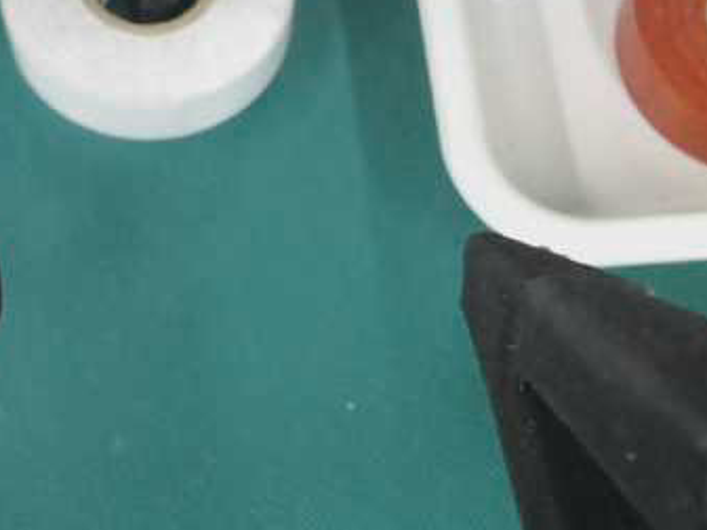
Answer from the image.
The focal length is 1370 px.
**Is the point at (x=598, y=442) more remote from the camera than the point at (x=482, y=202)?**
no

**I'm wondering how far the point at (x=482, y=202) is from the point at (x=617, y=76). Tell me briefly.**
About 3.1 inches apart.

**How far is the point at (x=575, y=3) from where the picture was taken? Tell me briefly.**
Roughly 14.4 inches from the viewpoint.

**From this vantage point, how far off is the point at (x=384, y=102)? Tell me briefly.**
Around 13.9 inches.

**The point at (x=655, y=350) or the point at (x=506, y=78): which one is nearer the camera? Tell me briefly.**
Looks like the point at (x=655, y=350).

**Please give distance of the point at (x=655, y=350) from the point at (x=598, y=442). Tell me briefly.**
Looks like 0.3 inches.

